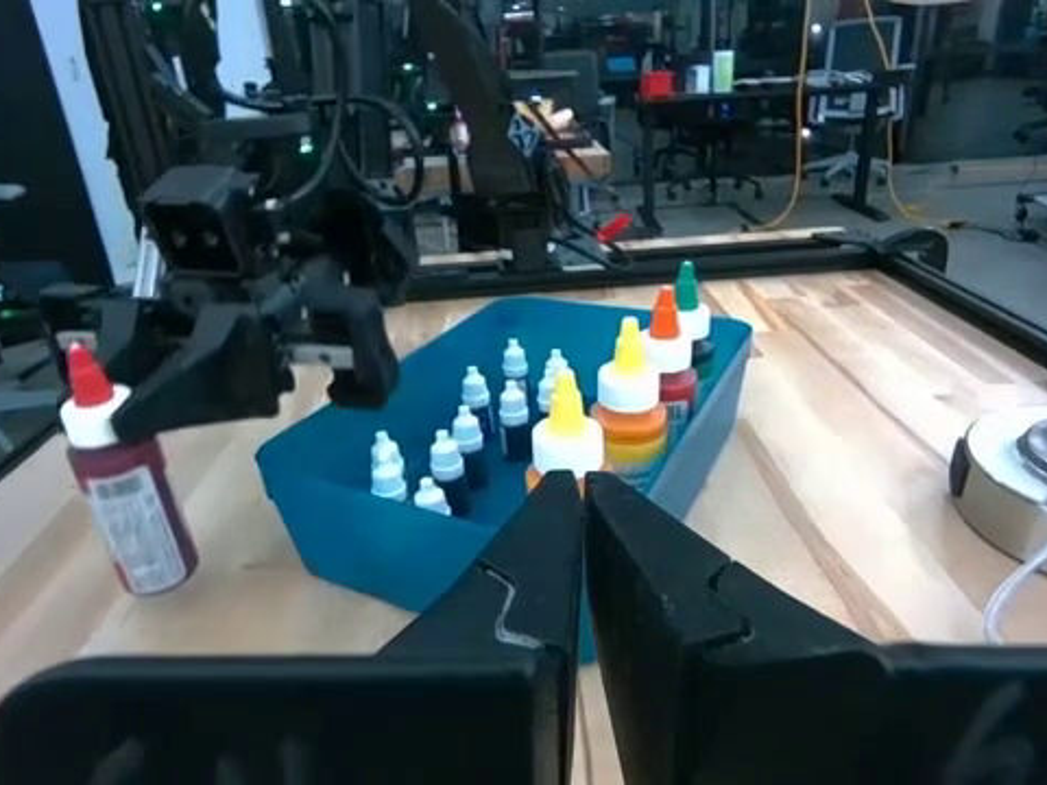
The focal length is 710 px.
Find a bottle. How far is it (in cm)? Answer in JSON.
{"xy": [118, 469], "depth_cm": 29.1}
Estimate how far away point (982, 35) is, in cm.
365.0
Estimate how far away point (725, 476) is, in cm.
40.7
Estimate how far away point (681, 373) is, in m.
0.339
